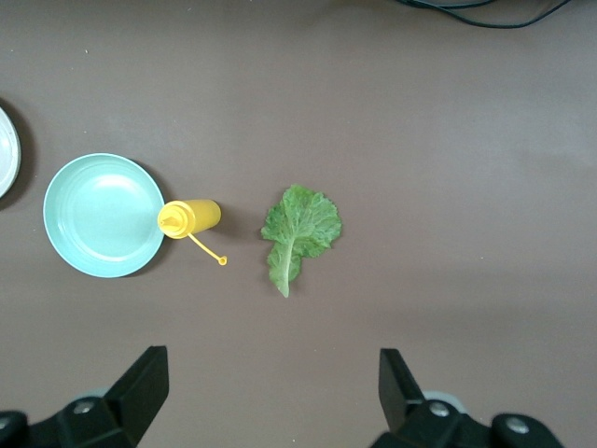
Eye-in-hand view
Would sliding the yellow squeeze bottle near (181, 218) a little leftward in the image bring it nearer to the green lettuce leaf?
no
If the green lettuce leaf and the yellow squeeze bottle near (181, 218) swapped places, which one would move rightward in the picture, the yellow squeeze bottle near (181, 218) or the green lettuce leaf?
the yellow squeeze bottle
